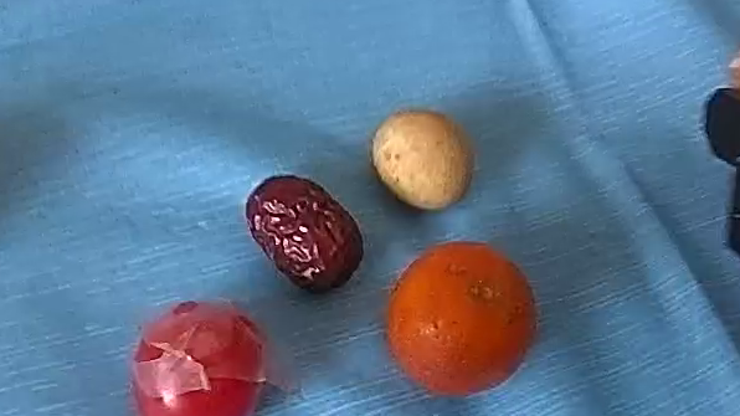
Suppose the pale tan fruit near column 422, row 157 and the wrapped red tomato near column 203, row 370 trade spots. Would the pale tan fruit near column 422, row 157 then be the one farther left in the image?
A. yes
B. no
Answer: A. yes
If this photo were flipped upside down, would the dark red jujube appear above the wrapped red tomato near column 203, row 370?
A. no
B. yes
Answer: A. no
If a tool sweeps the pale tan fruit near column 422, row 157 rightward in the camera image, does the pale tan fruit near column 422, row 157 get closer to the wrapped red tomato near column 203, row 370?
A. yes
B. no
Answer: B. no
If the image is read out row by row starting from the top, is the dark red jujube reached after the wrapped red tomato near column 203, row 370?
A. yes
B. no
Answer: B. no
